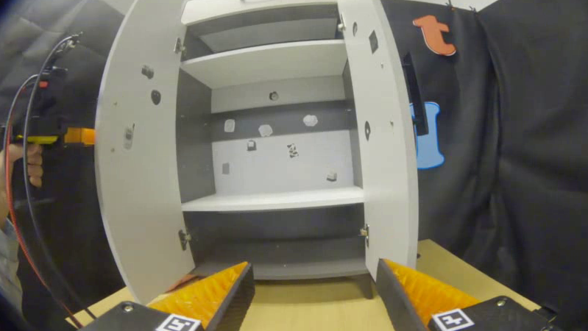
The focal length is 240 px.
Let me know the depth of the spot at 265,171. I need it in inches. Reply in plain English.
I'd say 34.1in.
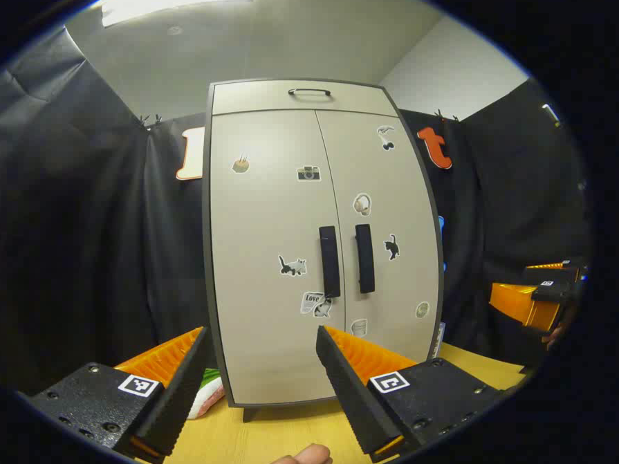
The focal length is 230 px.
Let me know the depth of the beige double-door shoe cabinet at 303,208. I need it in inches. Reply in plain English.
I'd say 15.9in.
